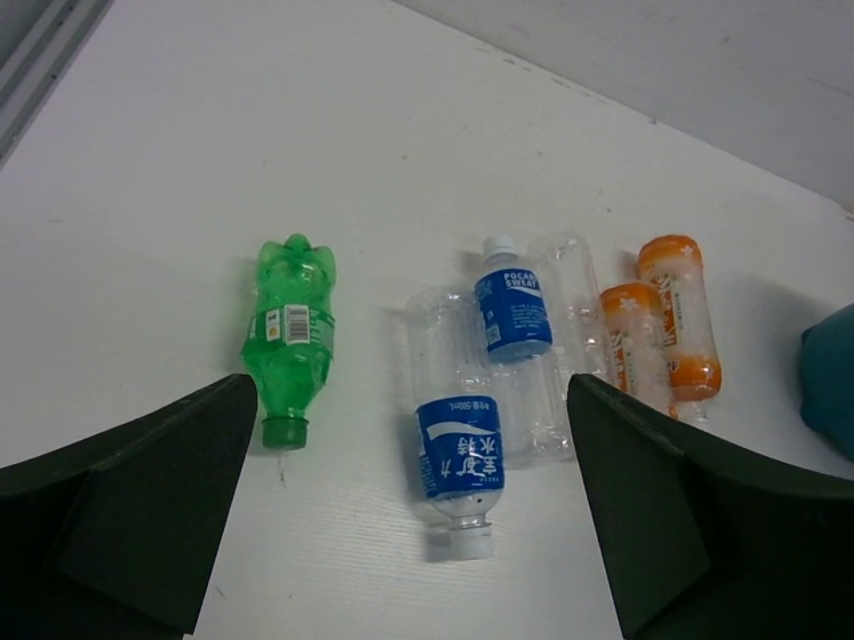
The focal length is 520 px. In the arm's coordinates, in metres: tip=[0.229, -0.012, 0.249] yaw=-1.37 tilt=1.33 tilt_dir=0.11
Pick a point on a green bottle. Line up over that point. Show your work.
Green bottle: pixel (286, 352)
Where the gripper would land: (297, 494)
Gap right in the image ≈ -0.022 m
Gap up in the image ≈ 0.085 m
Image right, in the arm's axes = (cos(yaw), sin(yaw)) = (cos(-1.37), sin(-1.37)) = (0.199, -0.980)
Image up, in the arm's axes = (-sin(yaw), cos(yaw)) = (0.980, 0.199)
Move = gap right × image right + gap up × image up = -0.022 × (0.199, -0.980) + 0.085 × (0.980, 0.199) = (0.079, 0.038) m
Goal = tip + move = (0.229, -0.012) + (0.079, 0.038) = (0.308, 0.026) m
Distance to move = √(0.079² + 0.038²) = 0.088 m
Lined up already (within 0.02 m)? 0.088 ≥ 0.02, so no
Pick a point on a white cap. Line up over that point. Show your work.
White cap: pixel (470, 543)
Where the gripper would land: (297, 494)
Gap right in the image ≈ 0.118 m
Gap up in the image ≈ -0.033 m
Image right, in the arm's axes = (cos(yaw), sin(yaw)) = (cos(-1.37), sin(-1.37)) = (0.199, -0.980)
Image up, in the arm's axes = (-sin(yaw), cos(yaw)) = (0.980, 0.199)
Move = gap right × image right + gap up × image up = 0.118 × (0.199, -0.980) + (-0.033) × (0.980, 0.199) = (-0.009, -0.122) m
Goal = tip + move = (0.229, -0.012) + (-0.009, -0.122) = (0.220, -0.134) m
Distance to move = √((-0.009)² + (-0.122)²) = 0.122 m
Lined up already (within 0.02 m)? 0.122 ≥ 0.02, so no
